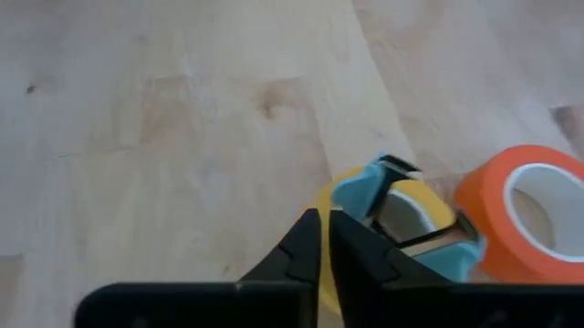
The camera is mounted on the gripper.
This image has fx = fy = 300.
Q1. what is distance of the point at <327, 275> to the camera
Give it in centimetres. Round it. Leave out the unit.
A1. 11

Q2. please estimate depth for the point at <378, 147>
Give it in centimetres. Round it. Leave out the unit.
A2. 16

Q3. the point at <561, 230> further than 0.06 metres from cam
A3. yes

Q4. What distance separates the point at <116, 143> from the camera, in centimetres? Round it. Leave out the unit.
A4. 15

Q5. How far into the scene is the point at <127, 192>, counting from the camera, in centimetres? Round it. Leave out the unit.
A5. 14

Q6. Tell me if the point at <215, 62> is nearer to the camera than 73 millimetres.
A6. no

